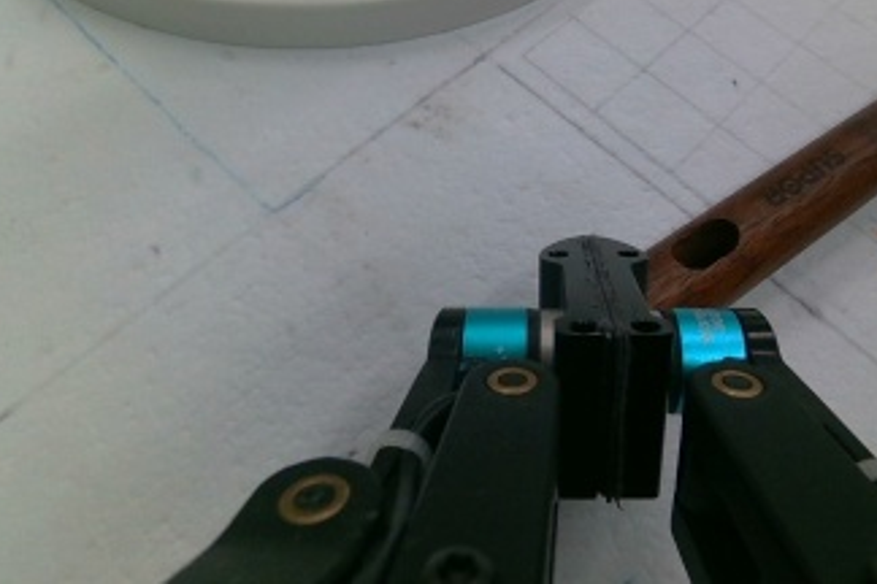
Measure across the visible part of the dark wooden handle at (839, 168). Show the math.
Real size: about 1.6 cm
Edges: (820, 139), (862, 203)
Size in pixels = sqrt((862 - 820)^2 + (203 - 139)^2) = 77 px
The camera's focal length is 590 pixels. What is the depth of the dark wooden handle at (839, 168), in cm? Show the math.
Distance = focal length * real size / size in pixels = 590 * 1.6 / 77 = 12.3 cm
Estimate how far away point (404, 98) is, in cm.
13.8
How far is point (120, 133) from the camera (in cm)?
12.8
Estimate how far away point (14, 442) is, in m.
0.10
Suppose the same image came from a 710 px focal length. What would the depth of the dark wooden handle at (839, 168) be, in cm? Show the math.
Distance = focal length * real size / size in pixels = 710 * 1.6 / 77 = 14.8 cm
